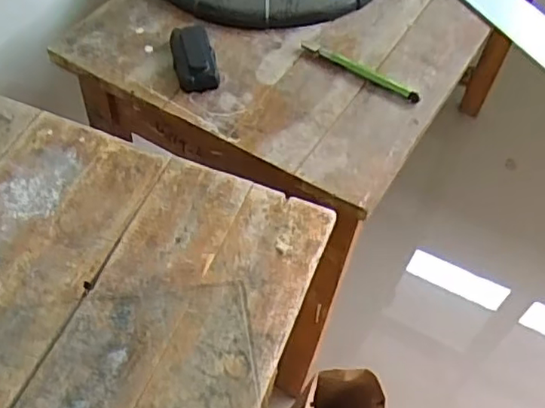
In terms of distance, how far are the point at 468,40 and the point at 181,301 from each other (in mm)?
588

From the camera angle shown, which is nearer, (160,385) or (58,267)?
(160,385)

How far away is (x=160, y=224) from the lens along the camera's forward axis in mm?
627

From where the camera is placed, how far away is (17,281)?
570mm

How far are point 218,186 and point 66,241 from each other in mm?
173

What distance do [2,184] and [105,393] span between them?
275 millimetres

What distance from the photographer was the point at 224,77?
805 millimetres

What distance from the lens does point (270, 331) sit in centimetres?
56.2

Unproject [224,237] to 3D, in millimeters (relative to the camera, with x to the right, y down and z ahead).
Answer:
(-51, 36, 624)

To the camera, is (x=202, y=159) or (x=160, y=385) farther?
(x=202, y=159)

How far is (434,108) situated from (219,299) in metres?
0.405

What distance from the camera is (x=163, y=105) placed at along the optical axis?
2.521ft

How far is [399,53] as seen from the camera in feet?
2.846

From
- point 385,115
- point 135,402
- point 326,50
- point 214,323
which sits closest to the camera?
point 135,402

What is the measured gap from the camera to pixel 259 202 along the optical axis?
0.654m

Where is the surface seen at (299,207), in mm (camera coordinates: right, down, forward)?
(28, 5, 654)

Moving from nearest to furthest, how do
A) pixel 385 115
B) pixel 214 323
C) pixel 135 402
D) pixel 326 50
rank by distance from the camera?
pixel 135 402, pixel 214 323, pixel 385 115, pixel 326 50

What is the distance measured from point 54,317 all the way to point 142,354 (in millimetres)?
93

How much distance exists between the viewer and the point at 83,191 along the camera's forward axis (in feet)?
2.115

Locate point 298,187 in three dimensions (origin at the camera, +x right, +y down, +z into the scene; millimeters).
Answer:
(29, -18, 706)

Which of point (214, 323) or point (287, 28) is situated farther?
point (287, 28)

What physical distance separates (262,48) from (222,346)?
1.506 feet

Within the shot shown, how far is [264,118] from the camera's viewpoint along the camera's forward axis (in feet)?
2.488
